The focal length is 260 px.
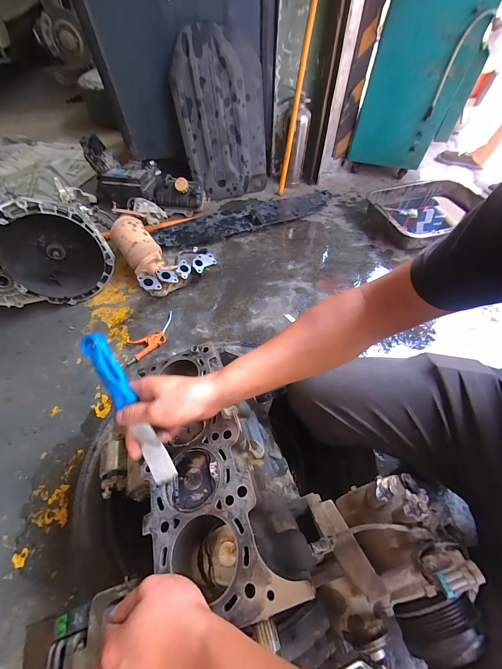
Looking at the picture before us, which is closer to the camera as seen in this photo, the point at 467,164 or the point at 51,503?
the point at 51,503

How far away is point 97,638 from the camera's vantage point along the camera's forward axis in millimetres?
281

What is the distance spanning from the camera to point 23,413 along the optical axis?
29.88 inches

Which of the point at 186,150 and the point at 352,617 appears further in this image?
the point at 186,150

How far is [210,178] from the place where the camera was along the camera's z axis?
4.436ft

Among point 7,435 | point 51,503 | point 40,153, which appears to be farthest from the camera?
point 40,153

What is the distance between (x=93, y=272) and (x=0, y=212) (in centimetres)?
34.5

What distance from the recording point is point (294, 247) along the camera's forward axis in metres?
1.193

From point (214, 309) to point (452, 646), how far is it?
90.0 centimetres

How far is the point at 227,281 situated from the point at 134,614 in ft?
3.131

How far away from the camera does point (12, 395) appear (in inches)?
31.23

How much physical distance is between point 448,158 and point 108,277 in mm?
2034

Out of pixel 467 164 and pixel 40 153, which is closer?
pixel 467 164

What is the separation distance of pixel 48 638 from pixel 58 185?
1.231 meters

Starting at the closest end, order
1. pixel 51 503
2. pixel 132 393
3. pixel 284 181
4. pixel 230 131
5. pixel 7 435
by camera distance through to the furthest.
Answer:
pixel 132 393 < pixel 51 503 < pixel 7 435 < pixel 230 131 < pixel 284 181

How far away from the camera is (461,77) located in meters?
1.202

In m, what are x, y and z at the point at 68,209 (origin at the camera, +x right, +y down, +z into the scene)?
(-0.598, -0.406, 0.840)

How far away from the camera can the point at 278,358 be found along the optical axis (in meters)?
0.327

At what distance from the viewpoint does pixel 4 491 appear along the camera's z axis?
643mm

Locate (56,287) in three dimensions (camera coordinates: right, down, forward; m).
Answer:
(-0.755, -0.182, 0.989)

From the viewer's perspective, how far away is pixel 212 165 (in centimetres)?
131.0

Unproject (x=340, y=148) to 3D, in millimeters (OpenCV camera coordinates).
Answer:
(508, -1055, 1507)

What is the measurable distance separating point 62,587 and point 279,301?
3.161ft
